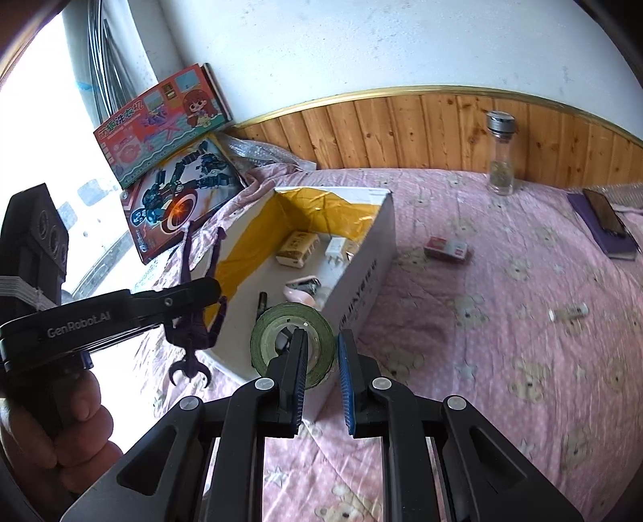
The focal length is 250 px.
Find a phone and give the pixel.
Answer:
[603, 224]

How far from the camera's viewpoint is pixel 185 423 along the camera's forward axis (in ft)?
0.182

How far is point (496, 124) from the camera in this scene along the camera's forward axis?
1.104ft

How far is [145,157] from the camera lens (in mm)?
654

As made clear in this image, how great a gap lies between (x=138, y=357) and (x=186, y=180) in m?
0.590

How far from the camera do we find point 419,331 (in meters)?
0.294

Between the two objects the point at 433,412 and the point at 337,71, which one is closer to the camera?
the point at 433,412

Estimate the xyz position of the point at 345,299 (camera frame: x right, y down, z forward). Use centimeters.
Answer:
(2.4, 2.8, 24.8)

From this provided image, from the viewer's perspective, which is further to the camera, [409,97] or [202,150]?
[202,150]

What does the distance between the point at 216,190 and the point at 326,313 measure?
68.2 centimetres

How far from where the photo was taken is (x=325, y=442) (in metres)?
0.228

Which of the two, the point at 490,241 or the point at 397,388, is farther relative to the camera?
the point at 490,241

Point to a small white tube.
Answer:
(568,312)

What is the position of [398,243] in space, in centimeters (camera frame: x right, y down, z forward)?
(13.6, -5.1, 41.9)

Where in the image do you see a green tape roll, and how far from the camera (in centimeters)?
[269,341], 12.6 centimeters

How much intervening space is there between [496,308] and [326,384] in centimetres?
24.5

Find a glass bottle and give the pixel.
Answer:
(500, 160)

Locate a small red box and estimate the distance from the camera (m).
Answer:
(446, 247), 0.357 m

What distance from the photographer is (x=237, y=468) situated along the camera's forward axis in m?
0.043

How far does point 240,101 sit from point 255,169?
0.898 ft

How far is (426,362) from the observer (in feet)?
0.859

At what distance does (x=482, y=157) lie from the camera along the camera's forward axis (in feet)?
1.561
